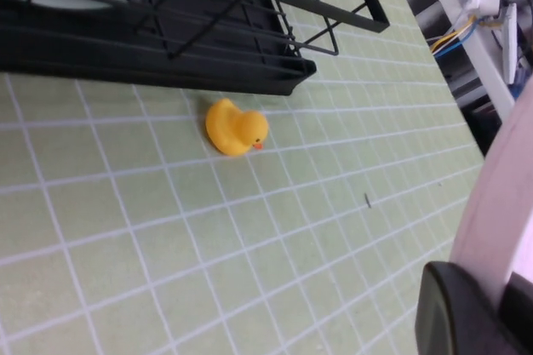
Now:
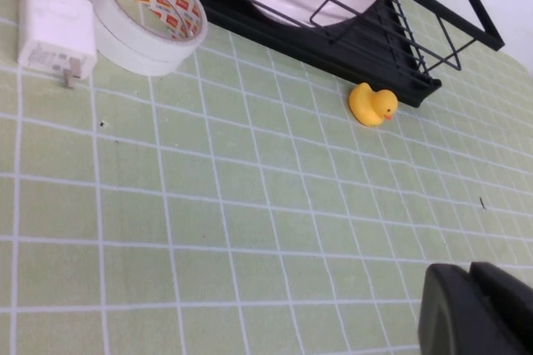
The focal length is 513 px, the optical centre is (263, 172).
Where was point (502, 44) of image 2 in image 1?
[388, 25]
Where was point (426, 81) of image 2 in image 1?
[298, 68]
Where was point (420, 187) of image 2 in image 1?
[302, 216]
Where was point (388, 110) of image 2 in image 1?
[258, 139]
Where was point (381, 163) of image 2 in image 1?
[255, 205]
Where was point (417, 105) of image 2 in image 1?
[289, 93]
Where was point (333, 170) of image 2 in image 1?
[194, 252]
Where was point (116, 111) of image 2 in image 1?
out of view
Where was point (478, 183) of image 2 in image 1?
[361, 174]
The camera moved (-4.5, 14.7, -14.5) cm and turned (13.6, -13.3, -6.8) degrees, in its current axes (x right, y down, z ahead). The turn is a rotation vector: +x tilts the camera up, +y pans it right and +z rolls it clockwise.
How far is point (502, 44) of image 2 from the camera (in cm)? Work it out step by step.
In image 1: (388, 25)
Lens distortion: small
With the camera's turn undone = (388, 25) rotated by (-13.6, 13.3, 6.8) degrees = (528, 167)
Shift in y = 167 - 44 = 123 px
Pixels from centre = 167 - 172 = -5 px
Depth = (focal length * move down - pixels from centre * move ahead) / shift = (513 * 14.7 - (-5) * (-14.5)) / 123 = (7541.1 - 72.5) / 123 = 7468.6 / 123 = 60.7 cm
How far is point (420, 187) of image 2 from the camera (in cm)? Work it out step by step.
In image 1: (302, 216)
Lens distortion: small
With the camera's turn undone = (302, 216) rotated by (-13.6, 13.3, 6.8) degrees = (418, 362)
Shift in y = 362 - 187 = 175 px
Pixels from centre = 362 - 172 = 190 px
Depth = (focal length * move down - pixels from centre * move ahead) / shift = (513 * 14.7 - 190 * (-14.5)) / 175 = (7541.1 - (-2755)) / 175 = 10296.1 / 175 = 58.8 cm
